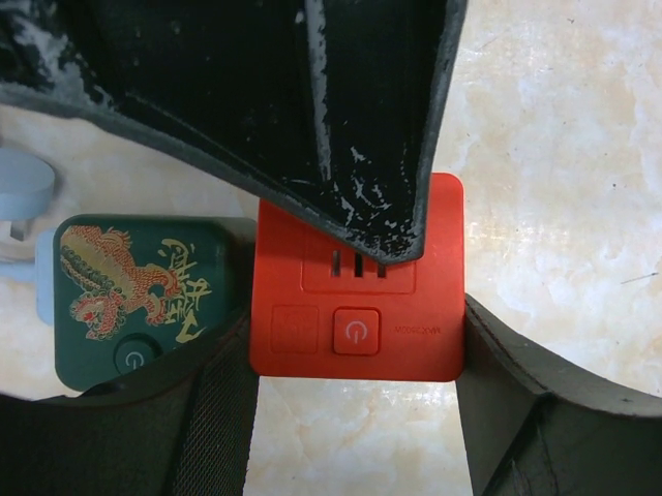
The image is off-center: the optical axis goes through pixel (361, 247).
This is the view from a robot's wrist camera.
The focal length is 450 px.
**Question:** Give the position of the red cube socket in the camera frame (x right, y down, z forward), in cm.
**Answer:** -0.2, 1.9, 12.2

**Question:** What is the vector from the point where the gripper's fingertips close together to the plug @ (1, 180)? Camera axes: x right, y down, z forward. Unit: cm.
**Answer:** -15.8, -4.9, 4.5

